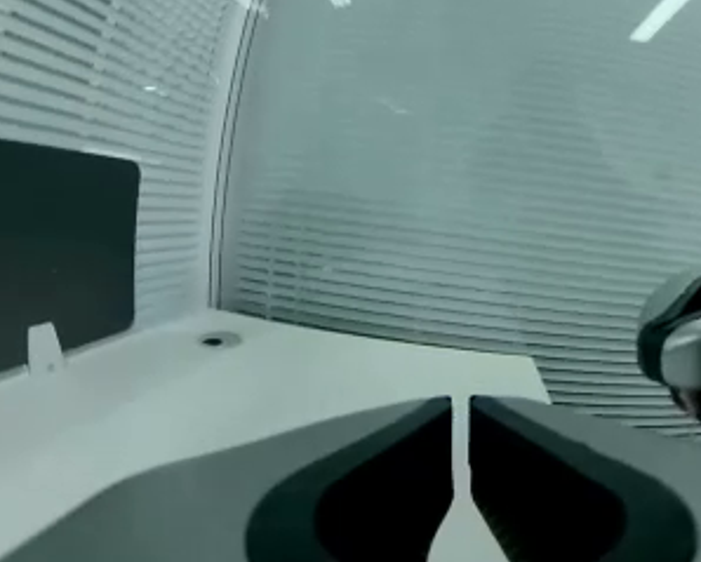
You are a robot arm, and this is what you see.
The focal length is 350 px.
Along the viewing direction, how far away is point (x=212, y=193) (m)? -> 0.636
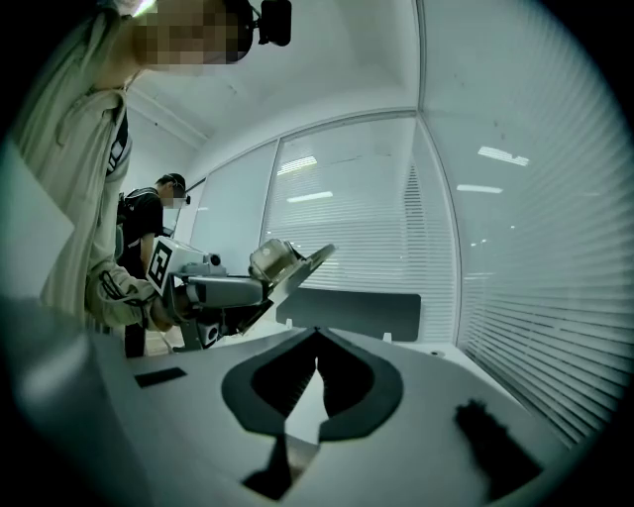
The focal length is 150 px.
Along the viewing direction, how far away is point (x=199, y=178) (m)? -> 1.549
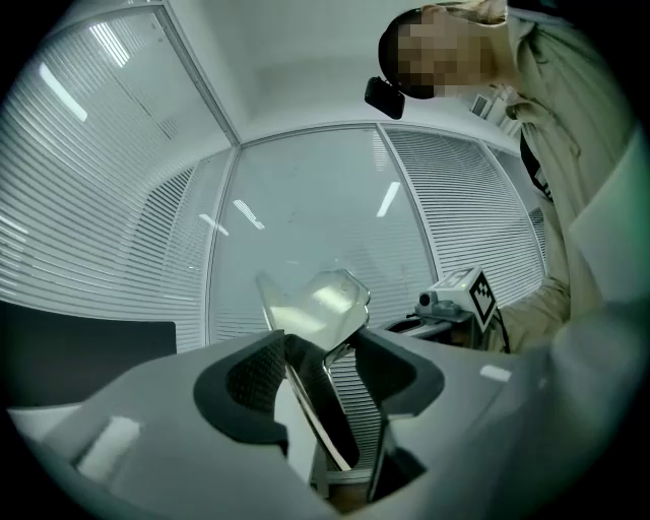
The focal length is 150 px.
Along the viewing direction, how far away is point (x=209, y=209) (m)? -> 0.741
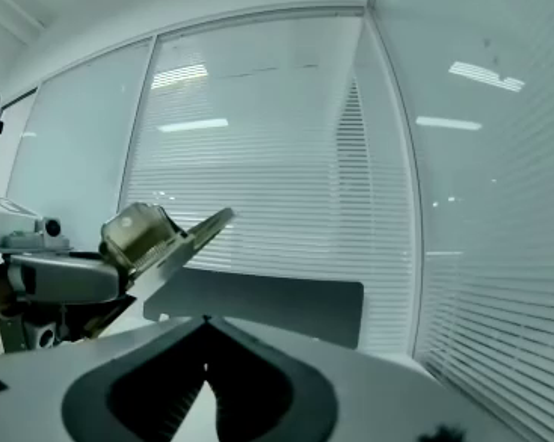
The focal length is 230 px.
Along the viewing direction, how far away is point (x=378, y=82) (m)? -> 0.858
